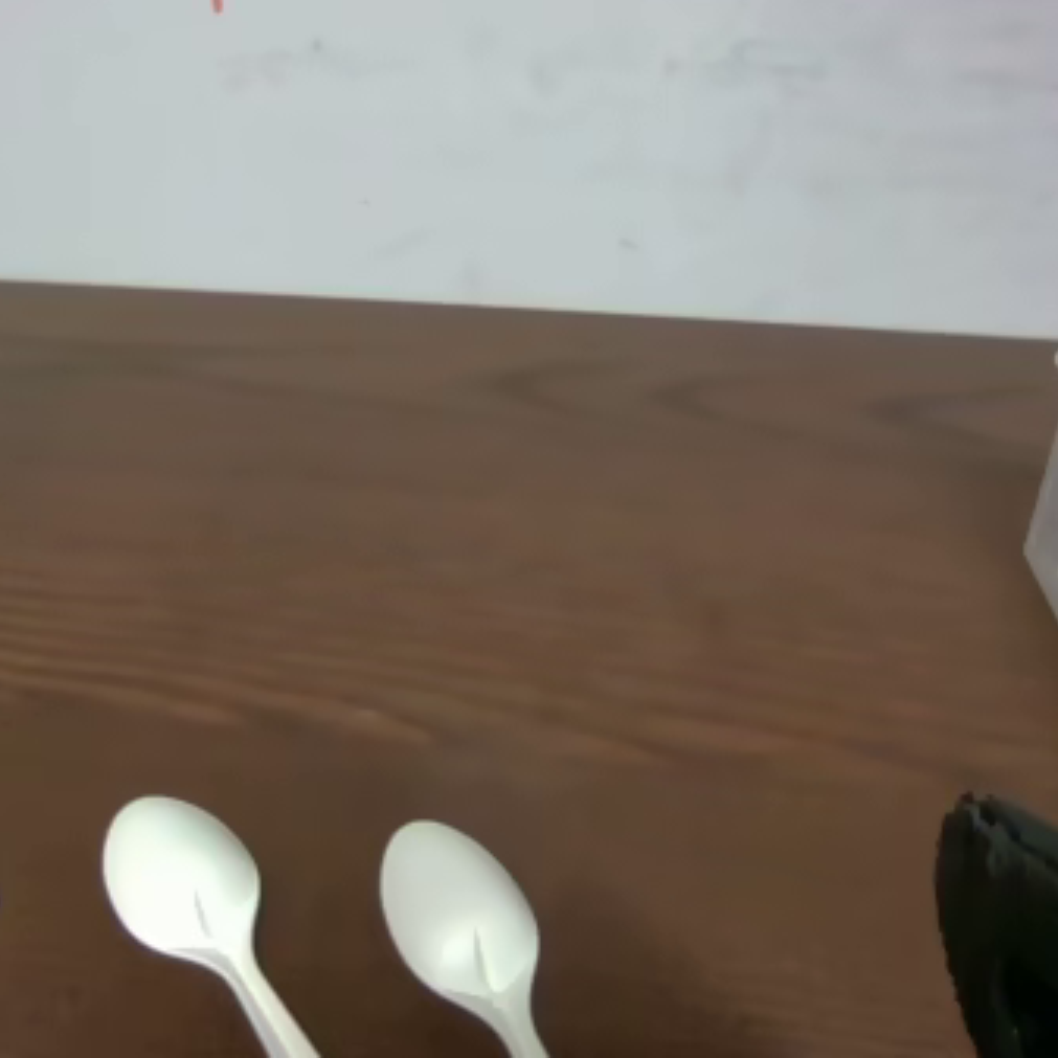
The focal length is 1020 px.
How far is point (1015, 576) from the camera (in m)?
0.40
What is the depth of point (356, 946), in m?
0.26
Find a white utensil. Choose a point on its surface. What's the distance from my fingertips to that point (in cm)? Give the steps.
Where the fingertips would meet: pixel (439, 857), depth ≈ 9.5 cm
White utensil: pixel (459, 915), depth ≈ 26.8 cm
Forward = object depth - fingertip depth = 26.8 - 9.5 = 17.3 cm
Right of the fingertips ≈ 0.4 cm
Down from the fingertips ≈ 7.7 cm
Distance = √(forward² + right² + down²) = √(17.3² + 0.4² + 7.7²) = 18.9 cm
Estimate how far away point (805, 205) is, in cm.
55.3
